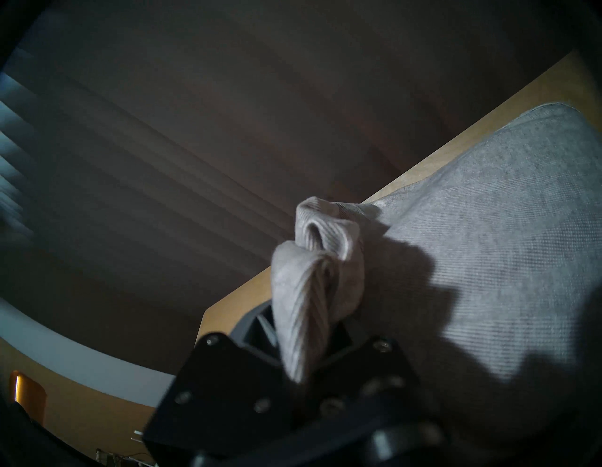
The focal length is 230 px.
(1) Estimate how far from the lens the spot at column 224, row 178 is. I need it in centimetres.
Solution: 90.6 cm
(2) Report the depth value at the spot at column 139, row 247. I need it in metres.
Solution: 1.252 m
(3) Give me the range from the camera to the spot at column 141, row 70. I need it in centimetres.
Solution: 60.2 cm
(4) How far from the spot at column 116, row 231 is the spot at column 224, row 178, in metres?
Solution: 0.796 m
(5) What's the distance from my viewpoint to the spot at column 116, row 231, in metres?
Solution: 1.166 m
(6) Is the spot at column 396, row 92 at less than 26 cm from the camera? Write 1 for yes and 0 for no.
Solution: 0
